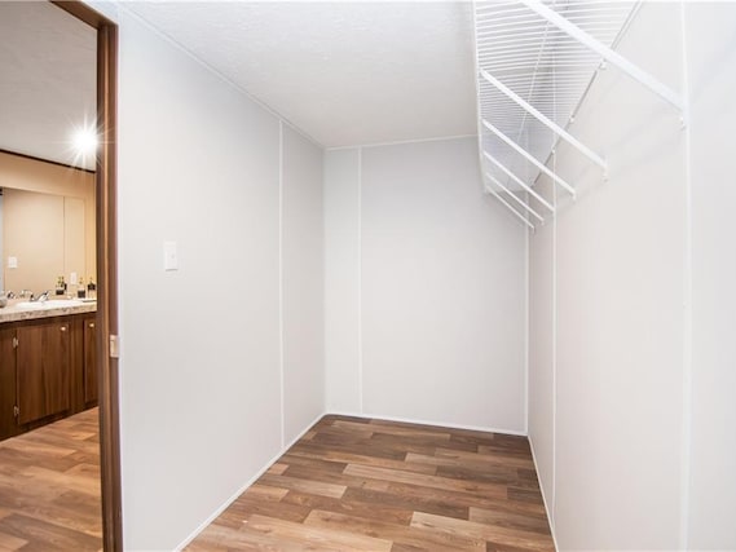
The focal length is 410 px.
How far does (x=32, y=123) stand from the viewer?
2.98 m

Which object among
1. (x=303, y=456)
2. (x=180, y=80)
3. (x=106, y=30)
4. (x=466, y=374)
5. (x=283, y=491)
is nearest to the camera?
(x=106, y=30)

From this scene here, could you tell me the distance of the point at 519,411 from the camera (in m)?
3.29

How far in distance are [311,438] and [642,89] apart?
2.98 metres

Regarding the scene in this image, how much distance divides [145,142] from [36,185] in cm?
321

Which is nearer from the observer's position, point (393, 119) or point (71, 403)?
point (393, 119)

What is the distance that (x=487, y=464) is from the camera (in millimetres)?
2768

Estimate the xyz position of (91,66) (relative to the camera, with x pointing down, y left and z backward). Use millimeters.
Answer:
(-1151, 1522, -2208)

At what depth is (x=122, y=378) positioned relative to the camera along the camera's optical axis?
1.61 m

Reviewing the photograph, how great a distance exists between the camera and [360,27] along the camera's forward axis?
1.77m

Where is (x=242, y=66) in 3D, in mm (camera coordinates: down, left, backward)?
(-1076, 647, -2097)

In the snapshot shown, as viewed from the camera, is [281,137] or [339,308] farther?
[339,308]

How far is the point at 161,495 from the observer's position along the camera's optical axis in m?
1.80

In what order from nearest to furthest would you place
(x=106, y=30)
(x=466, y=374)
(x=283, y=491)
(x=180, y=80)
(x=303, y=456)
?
(x=106, y=30), (x=180, y=80), (x=283, y=491), (x=303, y=456), (x=466, y=374)

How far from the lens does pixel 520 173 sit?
2.78 metres

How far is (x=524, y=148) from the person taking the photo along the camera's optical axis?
7.96ft

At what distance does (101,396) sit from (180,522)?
764 millimetres

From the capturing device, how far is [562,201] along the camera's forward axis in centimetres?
176

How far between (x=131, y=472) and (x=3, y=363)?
236 cm

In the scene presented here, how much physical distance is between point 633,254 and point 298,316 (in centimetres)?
248

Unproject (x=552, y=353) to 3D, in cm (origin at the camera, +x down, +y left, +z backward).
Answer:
(38, -90, -204)

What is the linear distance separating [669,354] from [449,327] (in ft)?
8.71

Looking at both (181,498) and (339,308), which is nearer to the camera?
(181,498)
